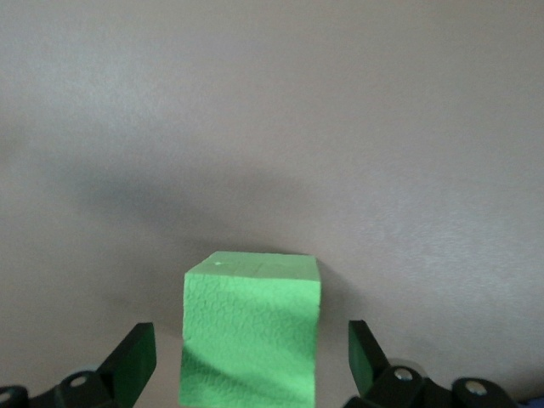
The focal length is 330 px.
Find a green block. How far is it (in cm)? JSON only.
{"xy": [252, 303], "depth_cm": 13.7}
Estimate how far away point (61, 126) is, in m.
0.212
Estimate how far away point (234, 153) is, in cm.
20.1
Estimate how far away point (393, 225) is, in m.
0.192
